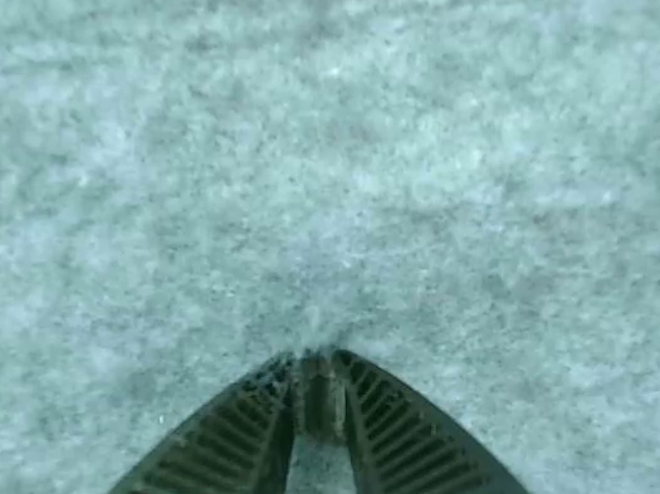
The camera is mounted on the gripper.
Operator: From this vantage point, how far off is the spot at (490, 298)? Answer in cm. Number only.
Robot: 11.3
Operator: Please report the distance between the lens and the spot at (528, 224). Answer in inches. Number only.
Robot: 4.3
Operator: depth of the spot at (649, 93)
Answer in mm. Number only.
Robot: 105
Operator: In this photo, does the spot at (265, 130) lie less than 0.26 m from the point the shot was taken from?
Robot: yep
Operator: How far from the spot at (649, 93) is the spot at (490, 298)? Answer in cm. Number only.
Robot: 5.0
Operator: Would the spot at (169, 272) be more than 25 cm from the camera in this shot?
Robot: nope
